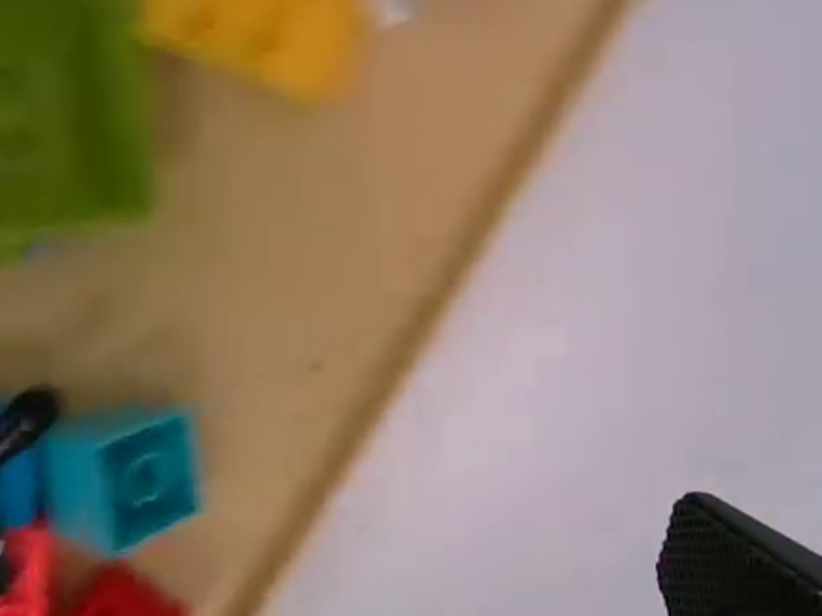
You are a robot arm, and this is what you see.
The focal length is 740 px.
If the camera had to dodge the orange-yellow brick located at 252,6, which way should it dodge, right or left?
Right
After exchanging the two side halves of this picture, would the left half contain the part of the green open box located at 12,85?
No
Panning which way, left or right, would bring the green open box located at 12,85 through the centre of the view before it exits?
Left
